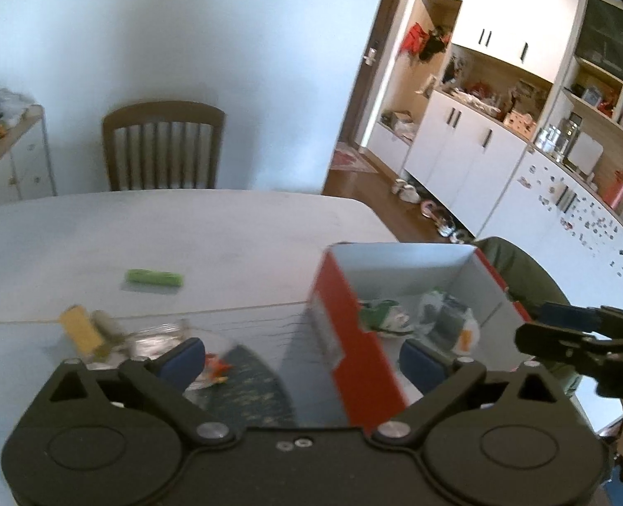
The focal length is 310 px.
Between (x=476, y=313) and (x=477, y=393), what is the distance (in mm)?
437

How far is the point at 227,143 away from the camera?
1195mm

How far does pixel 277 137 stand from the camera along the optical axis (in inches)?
49.51

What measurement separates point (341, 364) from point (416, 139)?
2.528m

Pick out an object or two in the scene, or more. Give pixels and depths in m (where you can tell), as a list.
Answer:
- red-sided cardboard box (344,331): 0.317 m
- wooden chair (160,145): 0.998 m
- yellow block (79,329): 0.265 m
- clear plastic packet (447,318)
- green tube (154,278): 0.374 m
- patterned dark mat (253,384): 0.316 m

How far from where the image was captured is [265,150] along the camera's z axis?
4.206 feet

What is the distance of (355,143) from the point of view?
3.136m

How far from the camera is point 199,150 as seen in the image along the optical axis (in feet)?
3.470

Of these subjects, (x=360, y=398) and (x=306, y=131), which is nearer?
(x=360, y=398)

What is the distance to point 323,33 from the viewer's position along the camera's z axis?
0.987m

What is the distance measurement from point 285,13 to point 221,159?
2.189 feet

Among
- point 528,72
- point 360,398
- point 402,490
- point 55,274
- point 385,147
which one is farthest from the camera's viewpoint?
point 385,147

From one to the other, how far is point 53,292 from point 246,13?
3.503 ft

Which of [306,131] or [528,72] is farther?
[528,72]

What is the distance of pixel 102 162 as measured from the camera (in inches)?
39.49

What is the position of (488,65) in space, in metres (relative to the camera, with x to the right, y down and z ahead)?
(1.466, -1.579, 1.887)

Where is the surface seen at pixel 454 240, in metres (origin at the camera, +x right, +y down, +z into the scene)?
(1.085, -0.107, 2.158)

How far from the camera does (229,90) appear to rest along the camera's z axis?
1.040 metres
